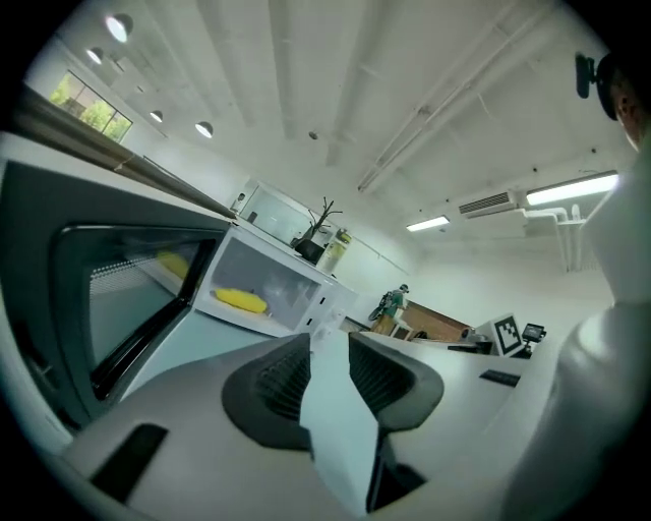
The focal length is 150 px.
Query: Looking at this photo, what's the depth of the surface at (449,287)? No need to be exact.
Result: 3.1 metres
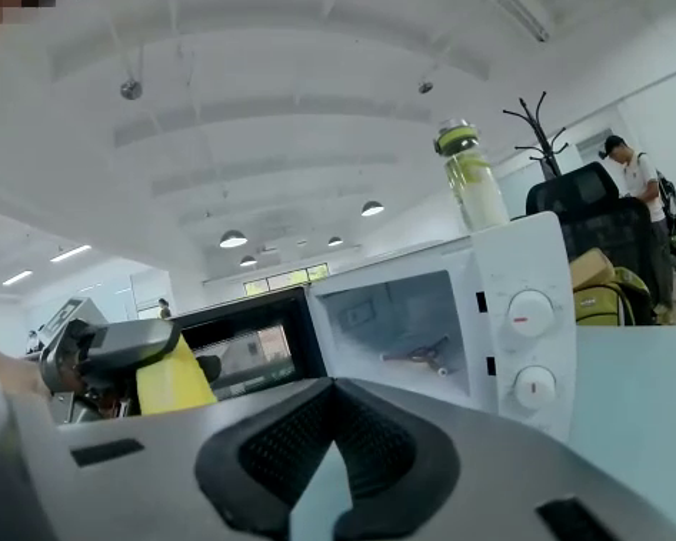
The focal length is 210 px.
Query: Looking at this photo, what's the depth of the surface at (382,72)? No need to be exact.
Result: 2.5 metres
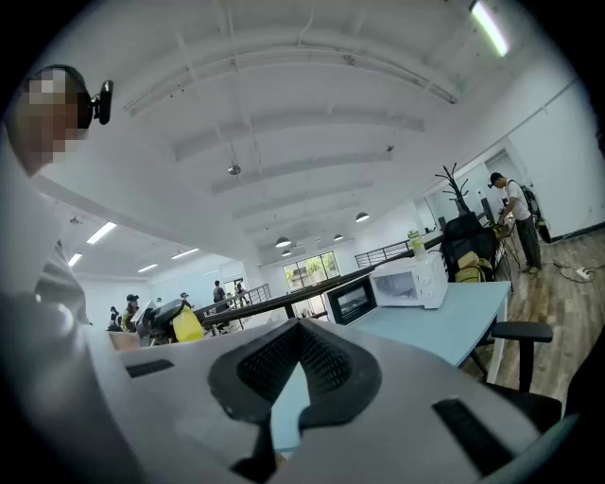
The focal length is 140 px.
Query: Looking at this photo, what's the depth of the surface at (332,224)? No need to be exact.
Result: 6.9 metres
